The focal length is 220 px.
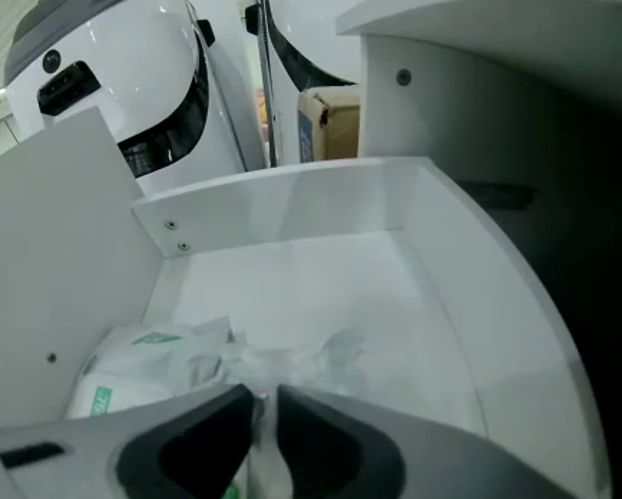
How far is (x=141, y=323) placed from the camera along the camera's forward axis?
6.73 inches

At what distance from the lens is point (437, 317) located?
177 millimetres

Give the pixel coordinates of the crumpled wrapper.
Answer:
(301,354)

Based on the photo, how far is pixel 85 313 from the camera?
0.343 ft

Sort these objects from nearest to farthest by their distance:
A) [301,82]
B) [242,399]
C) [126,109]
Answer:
1. [242,399]
2. [126,109]
3. [301,82]

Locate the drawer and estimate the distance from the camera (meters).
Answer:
(293, 214), 0.220 meters

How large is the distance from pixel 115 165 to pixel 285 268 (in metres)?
0.207

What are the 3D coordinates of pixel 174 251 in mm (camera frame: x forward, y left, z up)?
(231, 165, 1)

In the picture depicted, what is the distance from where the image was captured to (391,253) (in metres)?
0.227

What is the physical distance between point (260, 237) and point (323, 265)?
76mm

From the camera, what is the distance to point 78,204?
4.44 inches

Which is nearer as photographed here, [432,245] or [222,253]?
[432,245]

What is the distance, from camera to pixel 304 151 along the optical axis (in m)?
0.317

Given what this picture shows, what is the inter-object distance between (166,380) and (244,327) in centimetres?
8.5

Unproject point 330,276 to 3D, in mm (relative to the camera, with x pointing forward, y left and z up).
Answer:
(209, -19, -25)

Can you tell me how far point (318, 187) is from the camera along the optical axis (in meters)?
0.203

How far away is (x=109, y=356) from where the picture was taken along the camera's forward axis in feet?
0.313

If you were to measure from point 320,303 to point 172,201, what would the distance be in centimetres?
17.5

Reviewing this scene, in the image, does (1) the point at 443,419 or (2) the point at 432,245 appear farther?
(2) the point at 432,245
